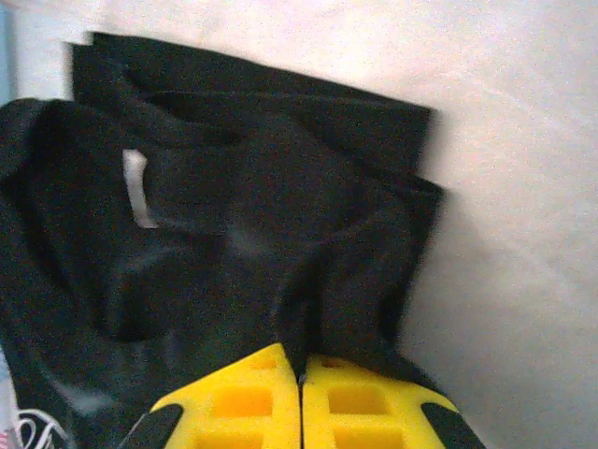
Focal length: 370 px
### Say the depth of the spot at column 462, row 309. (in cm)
Approx. 8.6 centimetres

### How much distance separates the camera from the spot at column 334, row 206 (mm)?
Approx. 94 millimetres

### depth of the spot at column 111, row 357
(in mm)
Approx. 155 millimetres

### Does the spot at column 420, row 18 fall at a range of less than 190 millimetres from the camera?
Yes

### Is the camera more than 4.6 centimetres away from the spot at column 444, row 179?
Yes

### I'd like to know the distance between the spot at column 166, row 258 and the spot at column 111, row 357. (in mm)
Approx. 54 millimetres

